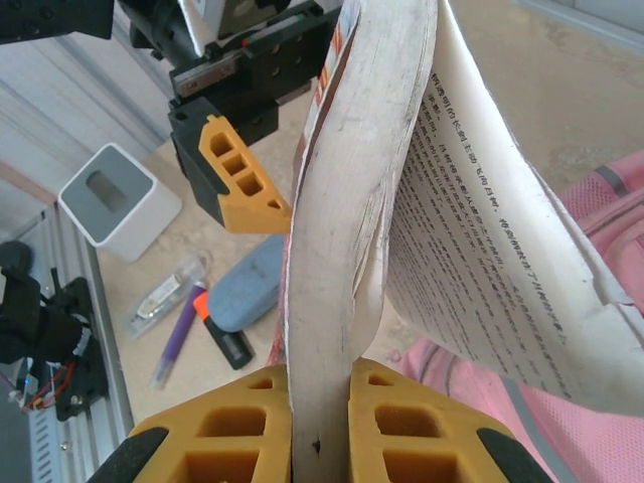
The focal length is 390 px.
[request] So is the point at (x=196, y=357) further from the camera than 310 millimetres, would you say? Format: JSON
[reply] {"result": true}
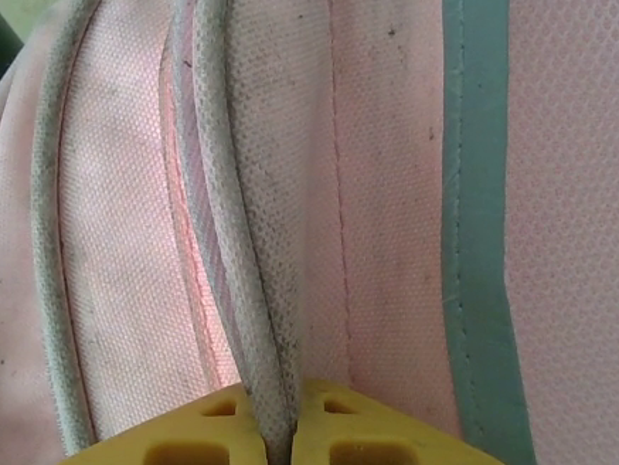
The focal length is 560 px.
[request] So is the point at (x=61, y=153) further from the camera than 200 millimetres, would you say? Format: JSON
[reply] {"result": false}
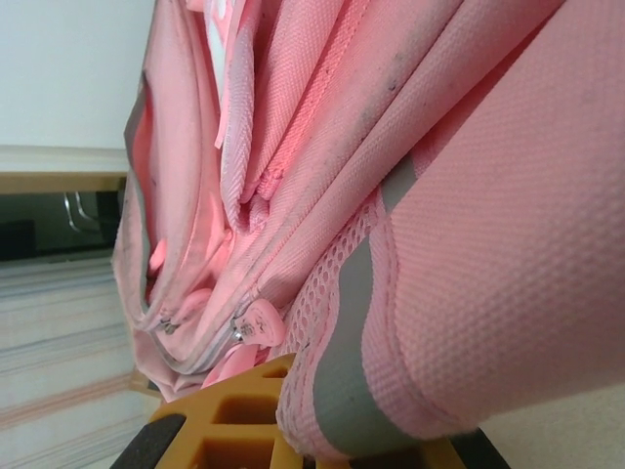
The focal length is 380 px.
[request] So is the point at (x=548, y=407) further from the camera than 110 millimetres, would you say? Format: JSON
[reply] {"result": true}
